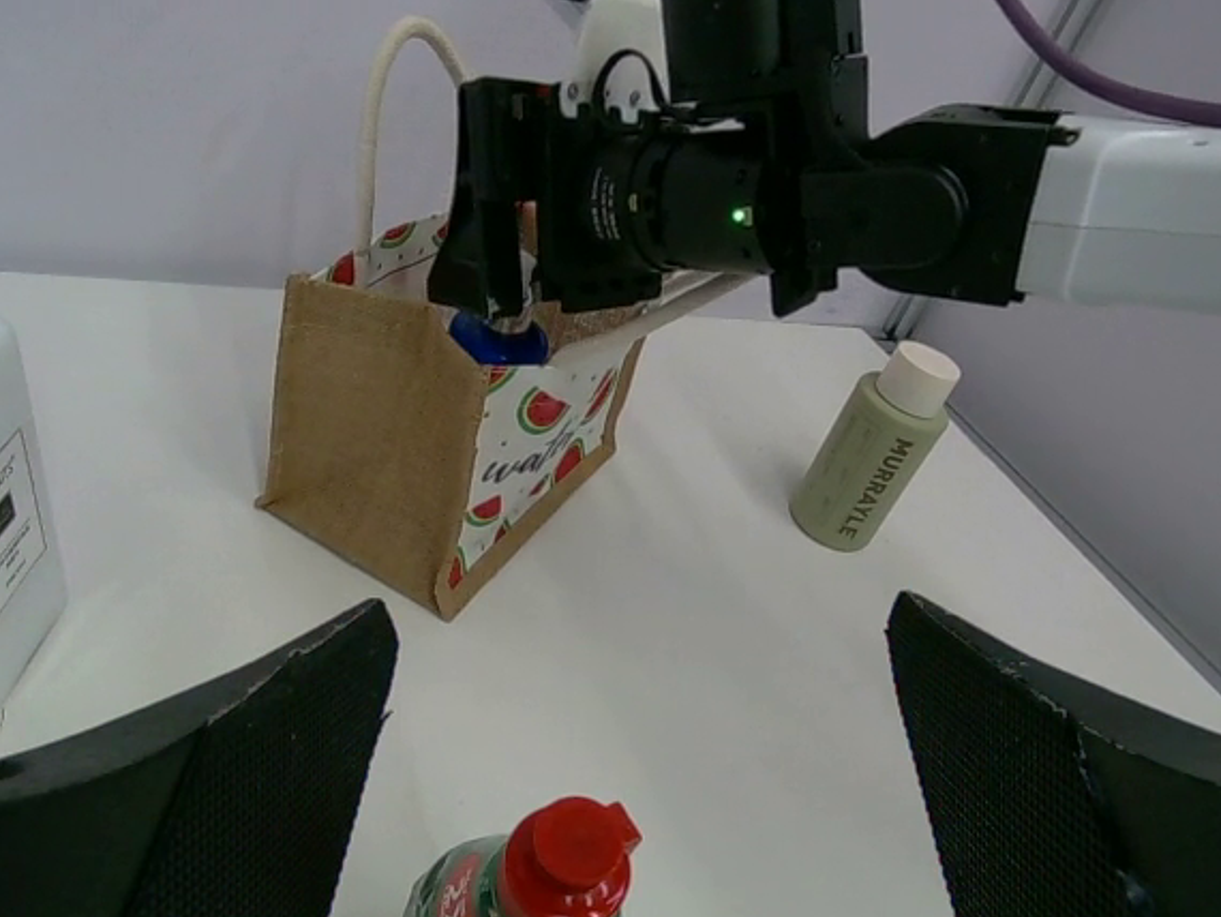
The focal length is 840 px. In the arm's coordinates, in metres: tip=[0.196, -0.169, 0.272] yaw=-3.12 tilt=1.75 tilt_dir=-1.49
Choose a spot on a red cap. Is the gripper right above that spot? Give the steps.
Red cap: at (564, 866)
Going straight down, the gripper lands at: (555, 812)
Offset right in the picture ≈ 0.004 m
Offset up in the picture ≈ -0.012 m
Picture right, in the arm's axes = (cos(yaw), sin(yaw)) = (cos(-3.12), sin(-3.12)) = (-1.000, -0.022)
Picture up, in the arm's axes = (-sin(yaw), cos(yaw)) = (0.022, -1.000)
Move = offset right × picture right + offset up × picture up = 0.004 × (-1.000, -0.022) + (-0.012) × (0.022, -1.000) = (-0.004, 0.012) m
New position = tip + move = (0.196, -0.169) + (-0.004, 0.012) = (0.192, -0.157) m
Length of the move = √((-0.004)² + 0.012²) = 0.013 m
Lined up (within 0.02 m)? 0.013 < 0.02, so yes
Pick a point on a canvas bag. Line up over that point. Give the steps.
Canvas bag: at (420, 459)
Going straight down, the gripper lands at: (555, 812)
Offset right in the picture ≈ -0.068 m
Offset up in the picture ≈ 0.251 m
Picture right, in the arm's axes = (cos(yaw), sin(yaw)) = (cos(-3.12), sin(-3.12)) = (-1.000, -0.022)
Picture up, in the arm's axes = (-sin(yaw), cos(yaw)) = (0.022, -1.000)
Move = offset right × picture right + offset up × picture up = -0.068 × (-1.000, -0.022) + 0.251 × (0.022, -1.000) = (0.074, -0.250) m
New position = tip + move = (0.196, -0.169) + (0.074, -0.250) = (0.270, -0.419) m
Length of the move = √(0.074² + (-0.250)²) = 0.261 m
Already lined up (within 0.02 m)? 0.261 ≥ 0.02, so no
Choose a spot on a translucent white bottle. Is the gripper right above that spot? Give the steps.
Translucent white bottle: at (11, 588)
Going straight down, the gripper lands at: (555, 812)
Offset right in the picture ≈ -0.211 m
Offset up in the picture ≈ 0.145 m
Picture right, in the arm's axes = (cos(yaw), sin(yaw)) = (cos(-3.12), sin(-3.12)) = (-1.000, -0.022)
Picture up, in the arm's axes = (-sin(yaw), cos(yaw)) = (0.022, -1.000)
Move = offset right × picture right + offset up × picture up = -0.211 × (-1.000, -0.022) + 0.145 × (0.022, -1.000) = (0.214, -0.140) m
New position = tip + move = (0.196, -0.169) + (0.214, -0.140) = (0.410, -0.309) m
Length of the move = √(0.214² + (-0.140)²) = 0.256 m
Lined up (within 0.02 m)? 0.256 ≥ 0.02, so no
